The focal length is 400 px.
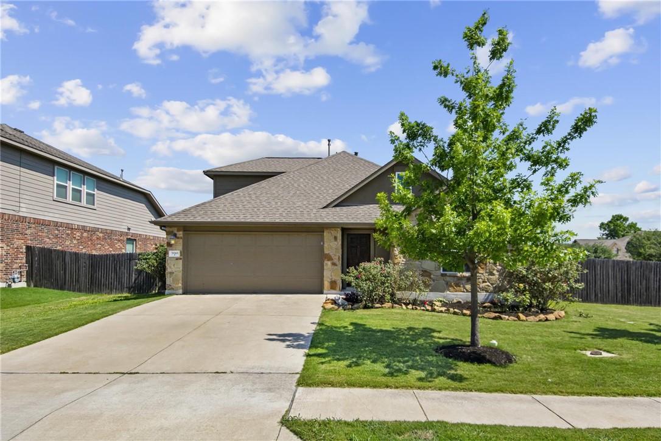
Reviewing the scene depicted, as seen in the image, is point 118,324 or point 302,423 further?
point 118,324

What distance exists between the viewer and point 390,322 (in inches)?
396

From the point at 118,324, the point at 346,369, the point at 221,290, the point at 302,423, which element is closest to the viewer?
the point at 302,423

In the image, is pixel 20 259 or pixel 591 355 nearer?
pixel 591 355

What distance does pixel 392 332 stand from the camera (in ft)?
29.3

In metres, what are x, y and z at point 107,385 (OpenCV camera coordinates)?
(-3.23, 2.38, 5.81)

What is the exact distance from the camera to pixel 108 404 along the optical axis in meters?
5.07

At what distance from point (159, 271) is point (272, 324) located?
320 inches

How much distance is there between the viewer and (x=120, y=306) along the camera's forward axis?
11.9 meters

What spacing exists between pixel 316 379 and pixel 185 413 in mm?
1886

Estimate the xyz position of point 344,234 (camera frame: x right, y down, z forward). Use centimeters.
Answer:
(52, 52, 1514)

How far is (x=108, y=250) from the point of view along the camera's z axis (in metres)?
21.1

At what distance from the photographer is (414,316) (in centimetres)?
1109

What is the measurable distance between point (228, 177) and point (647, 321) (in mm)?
17381

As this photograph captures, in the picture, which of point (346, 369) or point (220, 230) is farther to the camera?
point (220, 230)

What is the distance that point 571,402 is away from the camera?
5.24 m

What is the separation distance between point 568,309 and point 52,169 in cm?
2128

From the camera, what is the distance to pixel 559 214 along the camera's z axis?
676 centimetres

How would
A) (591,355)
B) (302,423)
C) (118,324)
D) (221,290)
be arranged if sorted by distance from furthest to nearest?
(221,290)
(118,324)
(591,355)
(302,423)

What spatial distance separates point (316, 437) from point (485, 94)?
21.4 ft

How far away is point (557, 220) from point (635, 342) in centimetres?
416

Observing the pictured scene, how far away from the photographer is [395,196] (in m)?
7.49

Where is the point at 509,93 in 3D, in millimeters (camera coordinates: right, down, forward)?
(3447, -2449, 7742)
